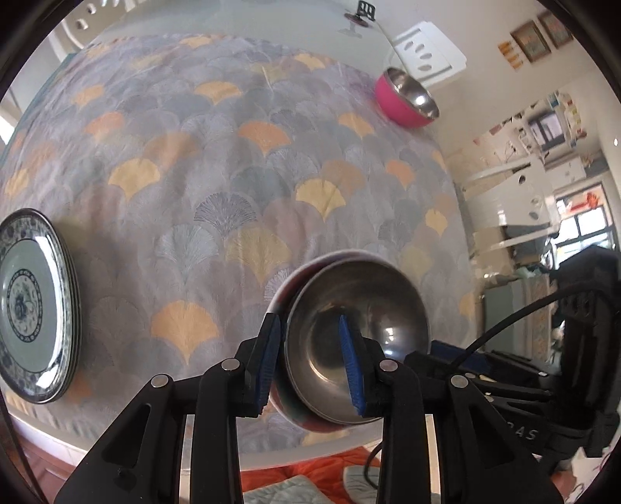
The camera is separated from the spot at <198, 222> by 7.4 inches.
Measured point to point, the spot at <239, 237> and the spot at <129, 394> are 6.9 inches apart.
In camera coordinates, the spot at <195, 171> has a depth of 7.7 inches.
The Euclidean distance from the spot at <195, 171> to the spot at <198, 222> measures 2.1 inches.
